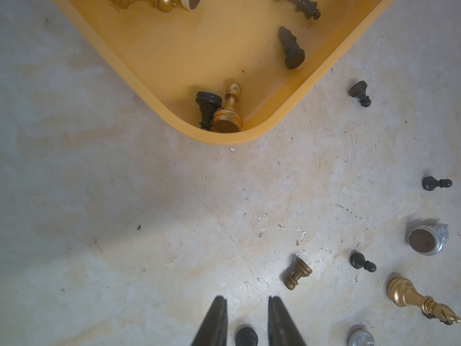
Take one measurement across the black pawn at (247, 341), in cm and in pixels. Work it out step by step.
Actual size ~ 2.0 cm
Edge pixels: (235, 342), (258, 341)
Size in pixels = sqrt((258 - 235)**2 + (342 - 341)**2) = 23 px
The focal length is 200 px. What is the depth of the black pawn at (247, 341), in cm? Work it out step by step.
Depth = focal length * actual size / size in pixels = 200 * 2.0 / 23 = 17.4 cm
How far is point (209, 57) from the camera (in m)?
0.169
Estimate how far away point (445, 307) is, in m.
0.179
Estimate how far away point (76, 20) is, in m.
0.096
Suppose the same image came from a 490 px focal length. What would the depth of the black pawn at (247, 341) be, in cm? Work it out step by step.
Depth = focal length * actual size / size in pixels = 490 * 2.0 / 23 = 42.6 cm
